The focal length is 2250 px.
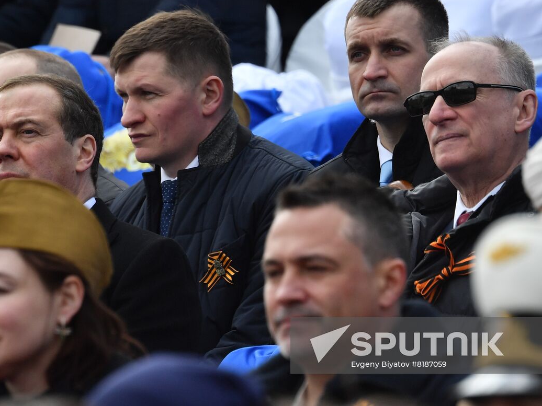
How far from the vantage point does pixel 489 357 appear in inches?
174

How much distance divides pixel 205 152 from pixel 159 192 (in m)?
0.27

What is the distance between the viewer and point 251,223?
9.03 m

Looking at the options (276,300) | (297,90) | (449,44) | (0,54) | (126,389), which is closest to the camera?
(126,389)

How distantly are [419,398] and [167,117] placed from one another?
13.0 ft

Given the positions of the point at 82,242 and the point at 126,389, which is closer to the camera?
the point at 126,389

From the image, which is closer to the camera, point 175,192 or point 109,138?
point 175,192

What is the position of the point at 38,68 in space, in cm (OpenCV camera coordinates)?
(-109, -63, 1054)

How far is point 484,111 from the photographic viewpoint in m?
7.98

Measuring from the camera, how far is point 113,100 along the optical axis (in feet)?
43.6

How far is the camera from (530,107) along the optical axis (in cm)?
809

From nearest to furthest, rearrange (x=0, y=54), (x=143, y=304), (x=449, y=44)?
(x=143, y=304)
(x=449, y=44)
(x=0, y=54)

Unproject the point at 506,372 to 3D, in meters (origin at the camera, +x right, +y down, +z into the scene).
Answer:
(0.44, 0.31, 4.17)

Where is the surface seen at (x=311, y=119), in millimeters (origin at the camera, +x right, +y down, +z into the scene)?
(207, -431, 11633)

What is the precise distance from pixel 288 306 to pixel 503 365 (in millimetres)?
1583

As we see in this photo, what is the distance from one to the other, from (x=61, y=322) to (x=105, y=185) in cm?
455

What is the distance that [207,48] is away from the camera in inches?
389

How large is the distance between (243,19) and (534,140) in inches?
183

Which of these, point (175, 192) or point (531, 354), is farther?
point (175, 192)

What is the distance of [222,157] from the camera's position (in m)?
9.62

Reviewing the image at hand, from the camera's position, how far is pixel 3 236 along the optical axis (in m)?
6.28

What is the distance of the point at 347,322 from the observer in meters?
5.79

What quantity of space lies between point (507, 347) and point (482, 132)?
3.74m
